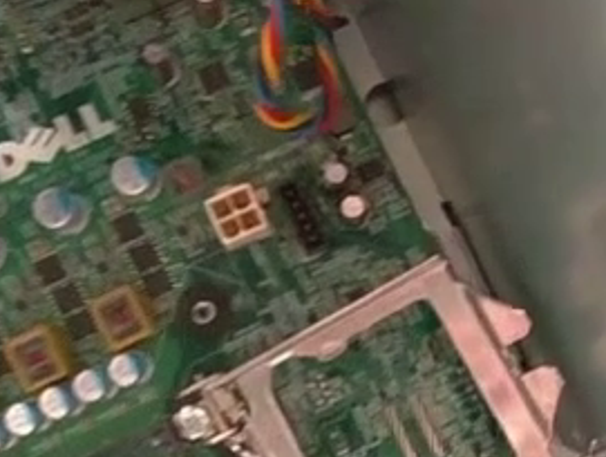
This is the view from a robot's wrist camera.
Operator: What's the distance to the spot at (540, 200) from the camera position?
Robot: 0.135 meters.
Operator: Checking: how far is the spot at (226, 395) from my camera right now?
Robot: 0.183 meters.
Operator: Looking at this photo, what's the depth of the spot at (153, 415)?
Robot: 0.187 meters.
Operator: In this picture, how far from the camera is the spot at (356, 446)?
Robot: 0.187 meters.
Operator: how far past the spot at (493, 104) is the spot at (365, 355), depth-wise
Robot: 0.053 meters.
